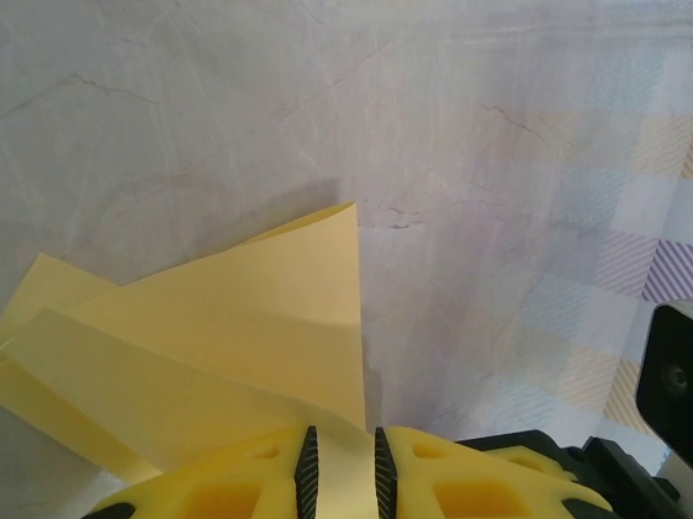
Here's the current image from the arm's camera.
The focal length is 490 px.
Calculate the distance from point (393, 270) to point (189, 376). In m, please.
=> 0.070 metres
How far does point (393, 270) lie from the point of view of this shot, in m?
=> 0.142 metres
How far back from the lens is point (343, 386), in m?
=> 0.131 metres
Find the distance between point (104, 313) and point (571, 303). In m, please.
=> 0.317 metres
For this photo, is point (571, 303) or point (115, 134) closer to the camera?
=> point (115, 134)
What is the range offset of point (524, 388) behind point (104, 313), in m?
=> 0.213 metres
